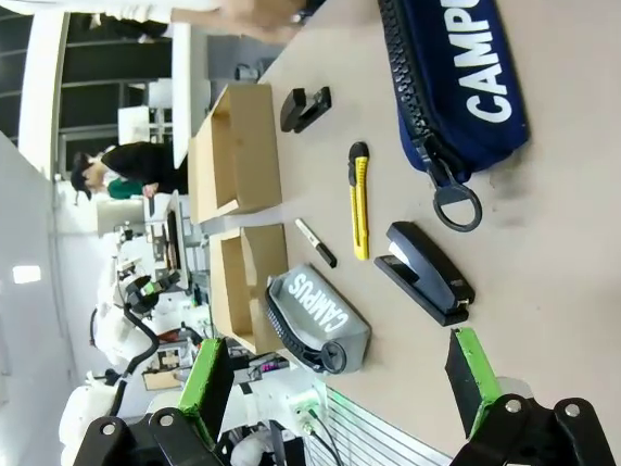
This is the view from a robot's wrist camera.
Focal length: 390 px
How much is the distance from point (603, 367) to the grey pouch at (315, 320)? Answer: 0.389 m.
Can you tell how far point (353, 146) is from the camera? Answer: 0.489 m.
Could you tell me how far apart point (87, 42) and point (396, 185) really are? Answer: 6.640 m.
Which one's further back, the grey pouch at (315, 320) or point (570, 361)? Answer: The grey pouch at (315, 320).
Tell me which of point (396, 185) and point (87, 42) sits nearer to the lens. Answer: Point (396, 185).
